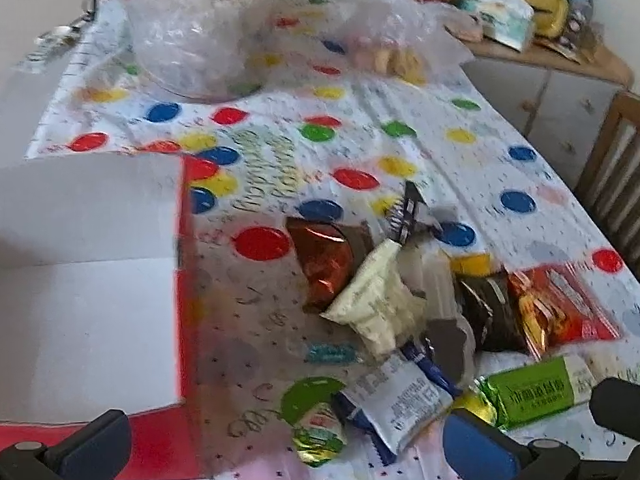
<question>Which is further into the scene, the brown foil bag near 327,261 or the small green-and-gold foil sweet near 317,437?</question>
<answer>the brown foil bag</answer>
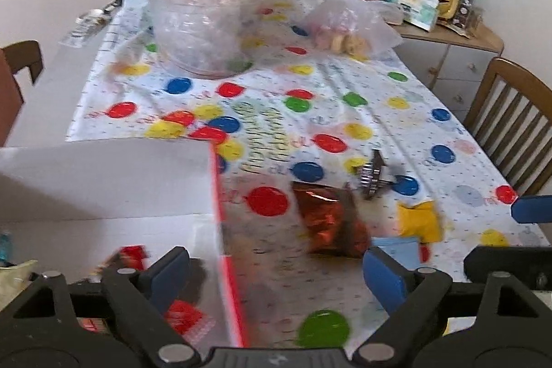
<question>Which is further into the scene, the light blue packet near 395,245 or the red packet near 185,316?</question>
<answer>the light blue packet</answer>
